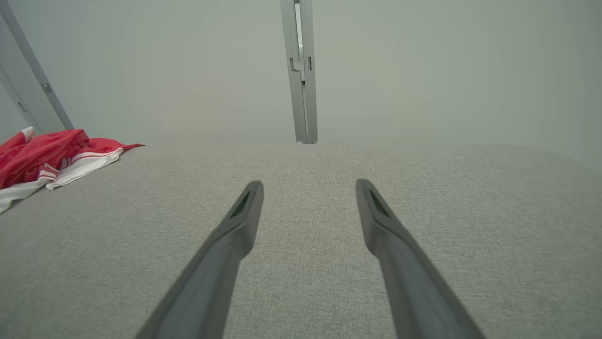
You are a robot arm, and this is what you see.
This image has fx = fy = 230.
Relative to the camera, the surface at x=150, y=141 sits at a depth of 0.91 meters.
From the lens, the surface at x=129, y=249 is about 0.26 meters away.
The depth of the surface at x=183, y=99 minus the depth of the surface at x=224, y=238 comes out to 0.72 meters.
Looking at the low garment located at x=47, y=157 and the surface at x=143, y=204, the camera sits closer to the surface at x=143, y=204.
Between the low garment located at x=47, y=157 and the surface at x=562, y=151, the distance is 1.27 meters.
The distance between the lens and the surface at x=95, y=320 is 0.20 meters.
